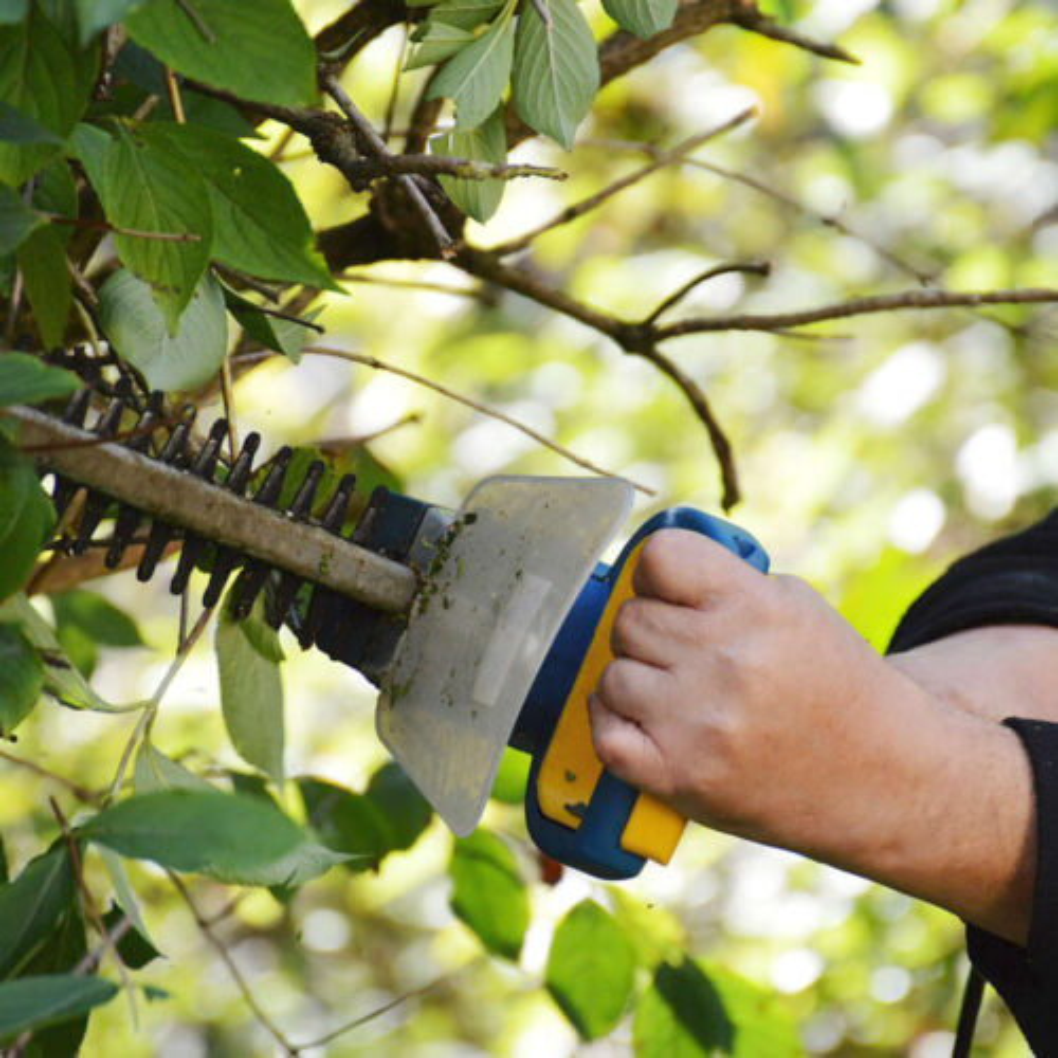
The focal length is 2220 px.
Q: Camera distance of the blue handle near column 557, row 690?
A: 32.6 in
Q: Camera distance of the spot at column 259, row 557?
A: 30.3 in
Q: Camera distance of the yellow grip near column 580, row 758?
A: 32.0 in
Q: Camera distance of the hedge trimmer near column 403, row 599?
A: 31.9 in
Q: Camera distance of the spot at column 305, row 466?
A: 31.7 in
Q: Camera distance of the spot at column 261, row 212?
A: 27.0 in
